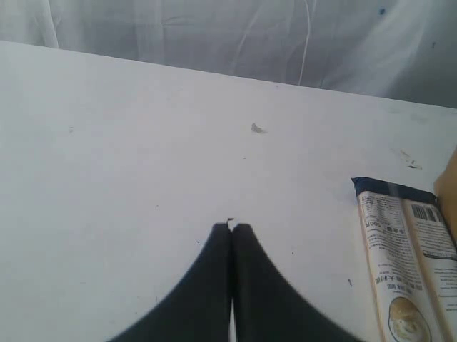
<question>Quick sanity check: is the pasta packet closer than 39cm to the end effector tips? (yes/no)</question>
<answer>yes</answer>
